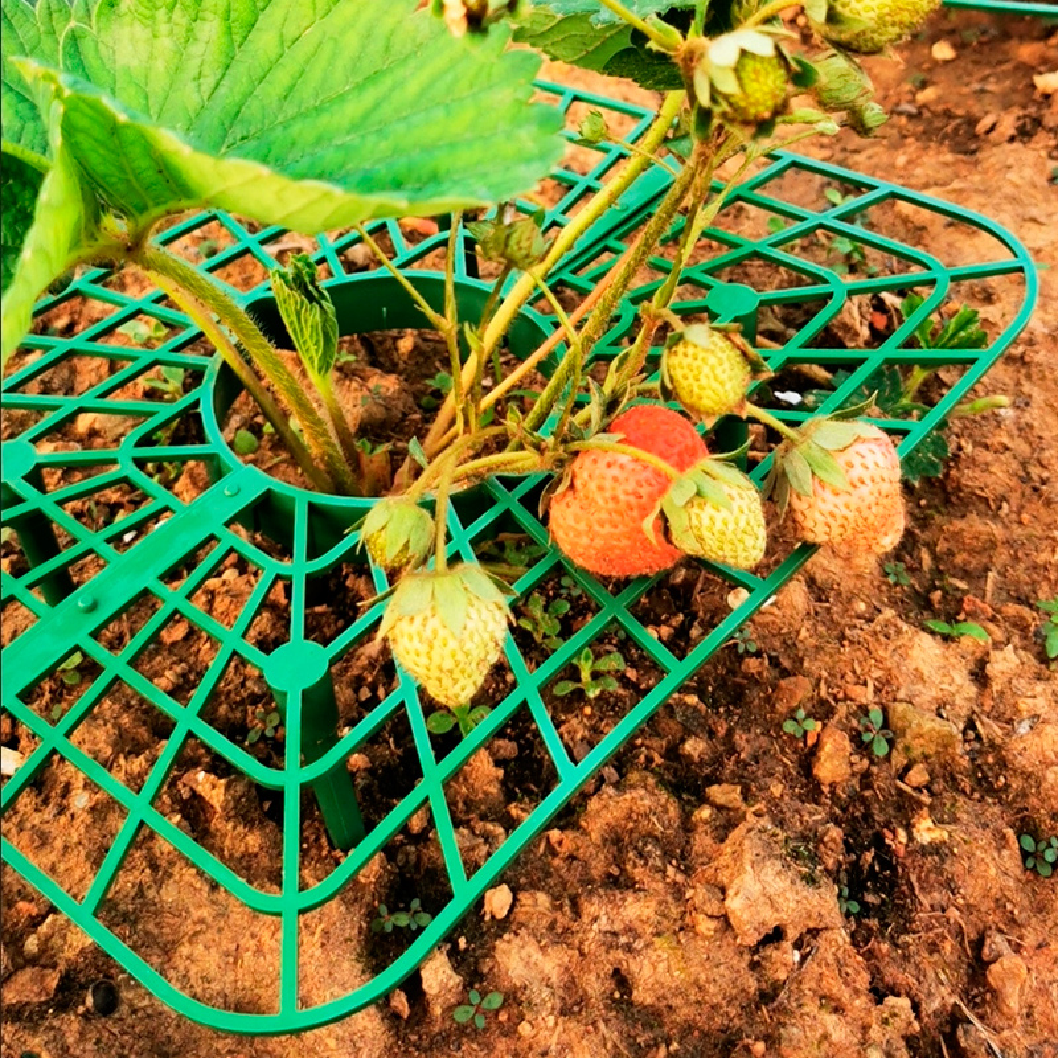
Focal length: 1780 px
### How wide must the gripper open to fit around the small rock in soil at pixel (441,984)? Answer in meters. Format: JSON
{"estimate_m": 0.009}

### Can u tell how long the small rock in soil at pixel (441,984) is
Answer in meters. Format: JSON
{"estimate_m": 0.015}

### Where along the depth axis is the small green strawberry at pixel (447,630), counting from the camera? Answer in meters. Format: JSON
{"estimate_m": 0.352}

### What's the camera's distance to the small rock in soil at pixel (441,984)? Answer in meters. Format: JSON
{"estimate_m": 0.411}

